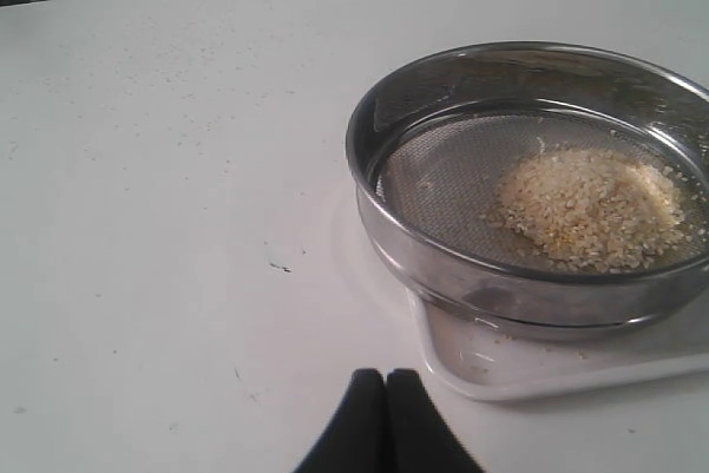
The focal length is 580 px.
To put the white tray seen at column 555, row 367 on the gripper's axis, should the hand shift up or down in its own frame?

Down.

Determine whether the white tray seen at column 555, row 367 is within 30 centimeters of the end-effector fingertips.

Yes.

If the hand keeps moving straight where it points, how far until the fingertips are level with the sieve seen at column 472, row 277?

13.0 centimeters.

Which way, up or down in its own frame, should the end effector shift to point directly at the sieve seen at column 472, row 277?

Down.

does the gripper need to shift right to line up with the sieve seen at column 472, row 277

Yes.

